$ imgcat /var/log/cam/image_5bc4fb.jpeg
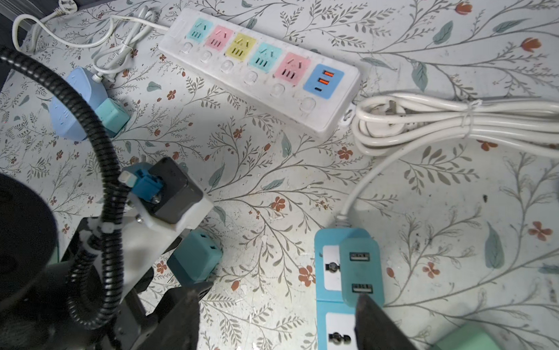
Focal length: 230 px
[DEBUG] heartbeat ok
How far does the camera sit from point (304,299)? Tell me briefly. Roughly 9 in from the viewpoint.
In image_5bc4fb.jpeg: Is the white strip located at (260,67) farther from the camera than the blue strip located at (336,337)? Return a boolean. true
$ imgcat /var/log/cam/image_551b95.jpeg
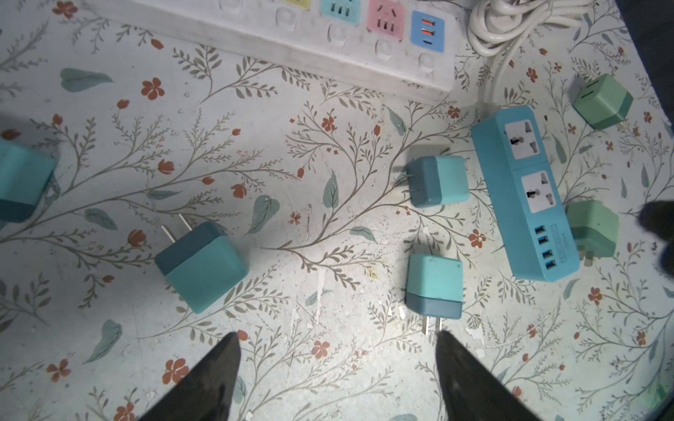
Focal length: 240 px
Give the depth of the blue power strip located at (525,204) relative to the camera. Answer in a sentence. I'd say 9 in.
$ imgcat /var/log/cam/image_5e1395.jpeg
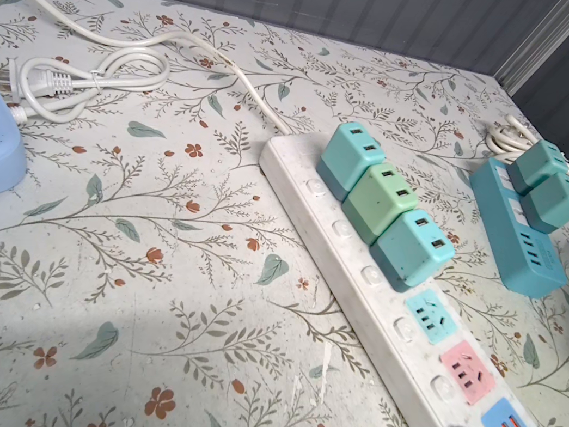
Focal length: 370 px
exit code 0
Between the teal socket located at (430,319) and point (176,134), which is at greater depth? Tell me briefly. Looks like point (176,134).
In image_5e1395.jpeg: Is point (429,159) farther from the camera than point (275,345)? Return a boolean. true
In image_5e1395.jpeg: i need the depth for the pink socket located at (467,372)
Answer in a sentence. The pink socket located at (467,372) sits about 10 in away.
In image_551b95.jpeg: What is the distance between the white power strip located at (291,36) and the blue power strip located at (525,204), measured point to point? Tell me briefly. Just about 10 in.
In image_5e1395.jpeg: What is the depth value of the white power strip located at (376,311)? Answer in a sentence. The camera is 10 in from the white power strip located at (376,311).
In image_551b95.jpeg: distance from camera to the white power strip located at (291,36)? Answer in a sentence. I'd say 7 in.
